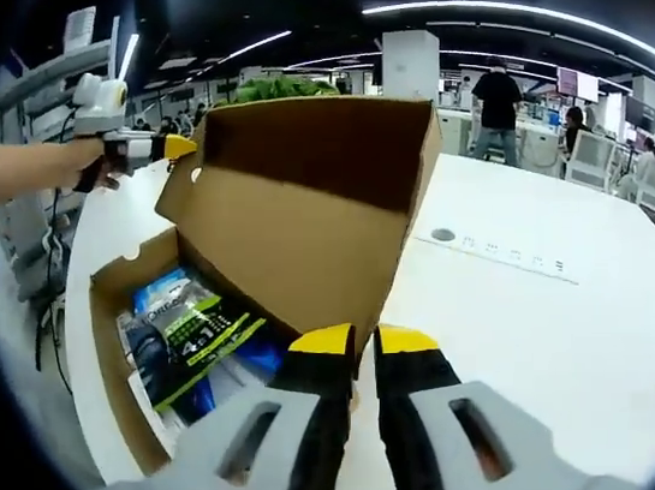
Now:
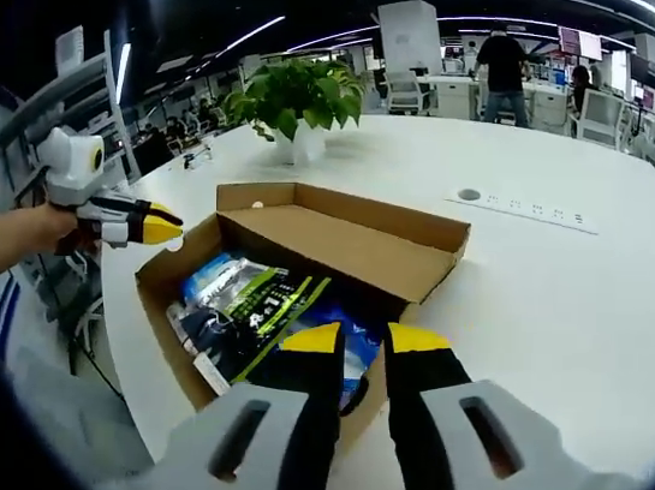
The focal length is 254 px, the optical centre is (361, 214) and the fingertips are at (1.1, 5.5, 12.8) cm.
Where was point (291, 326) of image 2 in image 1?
[222, 361]
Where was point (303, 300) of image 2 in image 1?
[235, 338]
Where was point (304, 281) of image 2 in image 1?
[241, 317]
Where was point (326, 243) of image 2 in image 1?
[272, 277]
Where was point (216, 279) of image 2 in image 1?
[167, 295]
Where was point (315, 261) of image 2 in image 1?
[252, 299]
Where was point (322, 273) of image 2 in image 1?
[258, 312]
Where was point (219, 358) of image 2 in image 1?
[149, 380]
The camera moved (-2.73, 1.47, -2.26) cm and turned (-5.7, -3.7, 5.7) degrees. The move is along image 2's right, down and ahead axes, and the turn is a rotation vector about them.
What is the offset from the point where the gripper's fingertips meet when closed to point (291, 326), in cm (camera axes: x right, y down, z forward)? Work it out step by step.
In image 1: (222, 361)
Lens distortion: too large to triangulate
Depth ≈ 17.2 cm
Right of the camera ≈ -5.2 cm
Down from the camera ≈ 8.4 cm
Offset = (right, down, depth) - fingertips = (-5.2, 8.4, 17.2) - (1.1, 5.5, 12.8) = (-6.3, 2.9, 4.4) cm
Between the fingers? no
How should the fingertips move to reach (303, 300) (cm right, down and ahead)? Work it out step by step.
In image 1: (235, 338)
Lens distortion: too large to triangulate
Depth ≈ 19.1 cm
Right of the camera ≈ -4.6 cm
Down from the camera ≈ 7.0 cm
Offset = (right, down, depth) - fingertips = (-4.6, 7.0, 19.1) - (1.1, 5.5, 12.8) = (-5.7, 1.5, 6.3) cm
Between the fingers? no
